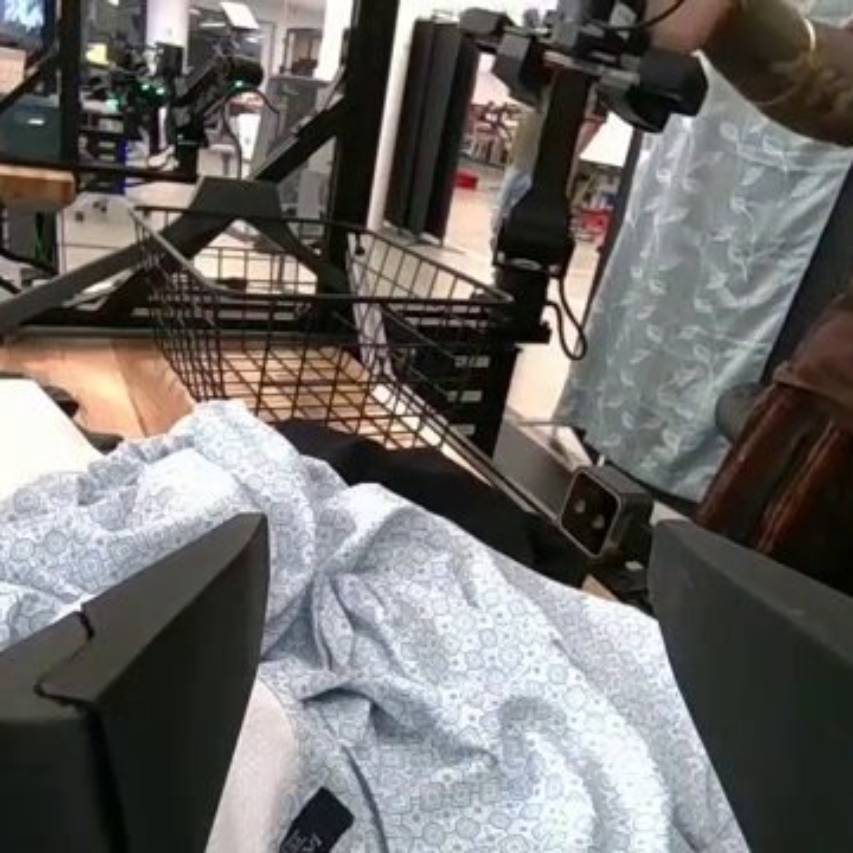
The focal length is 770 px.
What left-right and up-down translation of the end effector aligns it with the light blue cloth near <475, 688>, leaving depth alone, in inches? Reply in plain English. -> To center the light blue cloth near <475, 688> on the tool axis, the gripper moves 0.7 inches to the right and 5.1 inches down.
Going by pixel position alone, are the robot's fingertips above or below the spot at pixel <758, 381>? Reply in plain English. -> In the picture, the robot's fingertips are below the spot at pixel <758, 381>.
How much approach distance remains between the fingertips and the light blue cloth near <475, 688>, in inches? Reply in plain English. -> Depth-wise, along the approach, the light blue cloth near <475, 688> lies in front of the fingers by 5.4 inches.
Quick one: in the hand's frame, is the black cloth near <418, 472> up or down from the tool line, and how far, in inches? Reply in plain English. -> The TCP, moving up or down in the tool frame to center on the black cloth near <418, 472>, needs to go 5.4 inches down.
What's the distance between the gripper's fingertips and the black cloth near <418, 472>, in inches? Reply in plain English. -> Distance from the fingertips to the black cloth near <418, 472>: 15.2 inches.
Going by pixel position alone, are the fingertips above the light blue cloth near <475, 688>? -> Yes.
